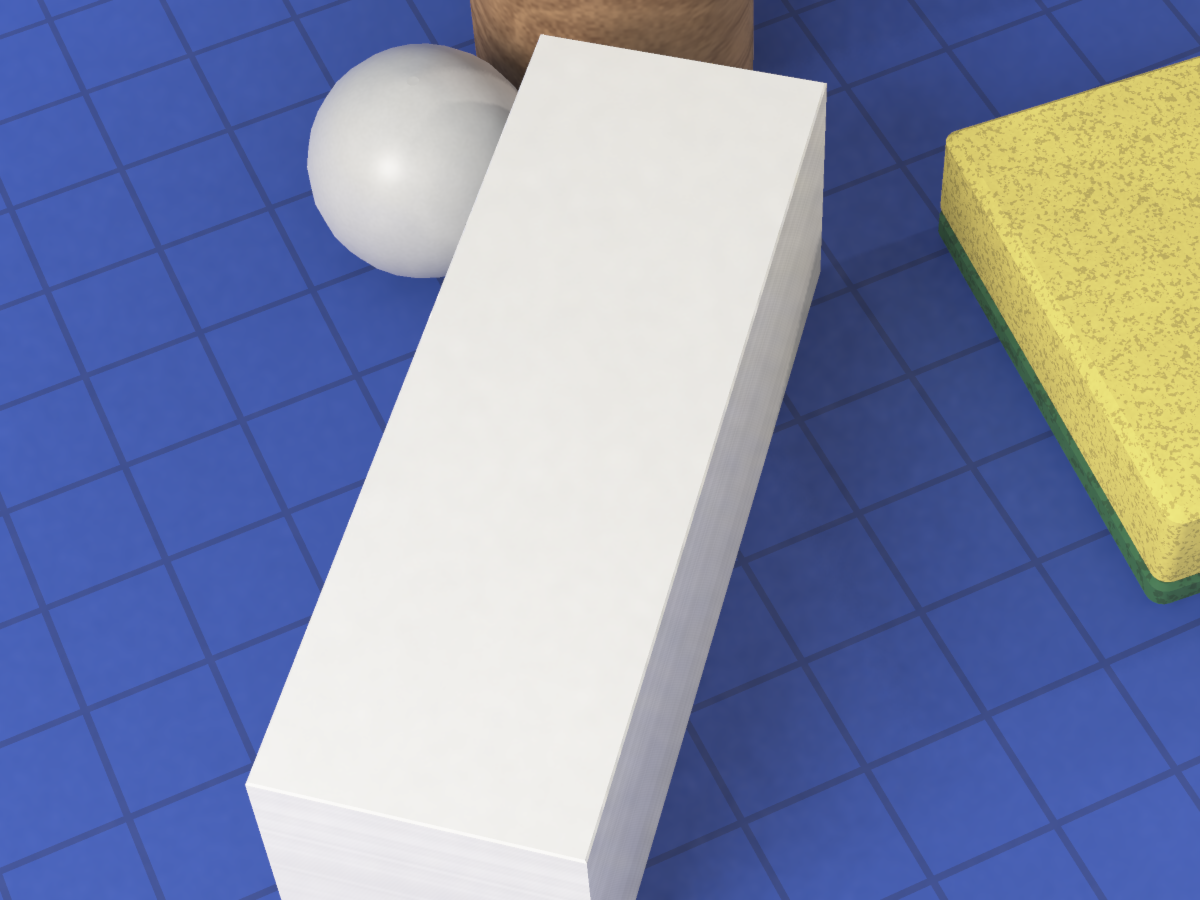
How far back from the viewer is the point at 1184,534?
0.443m

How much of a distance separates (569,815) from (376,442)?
0.399 ft

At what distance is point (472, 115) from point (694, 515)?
10.2 cm

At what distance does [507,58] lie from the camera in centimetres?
51.1

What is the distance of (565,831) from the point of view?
384 mm

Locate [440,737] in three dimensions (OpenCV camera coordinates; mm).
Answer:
(-23, 42, 394)

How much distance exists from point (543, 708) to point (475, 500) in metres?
0.039

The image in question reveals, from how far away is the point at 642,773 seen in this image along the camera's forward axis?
41.5cm

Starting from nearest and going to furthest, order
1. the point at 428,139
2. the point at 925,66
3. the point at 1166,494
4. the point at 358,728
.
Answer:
the point at 358,728 < the point at 1166,494 < the point at 428,139 < the point at 925,66

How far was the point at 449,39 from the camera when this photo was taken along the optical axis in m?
0.546

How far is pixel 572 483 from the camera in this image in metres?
0.419

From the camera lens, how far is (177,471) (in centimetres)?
48.7

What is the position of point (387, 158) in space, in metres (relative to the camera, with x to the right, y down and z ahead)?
(-0.037, -0.051, 0.478)

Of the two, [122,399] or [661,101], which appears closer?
[661,101]

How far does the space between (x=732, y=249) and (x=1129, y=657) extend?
0.096m

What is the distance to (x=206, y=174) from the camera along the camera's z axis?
52.8cm

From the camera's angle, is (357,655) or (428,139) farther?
(428,139)
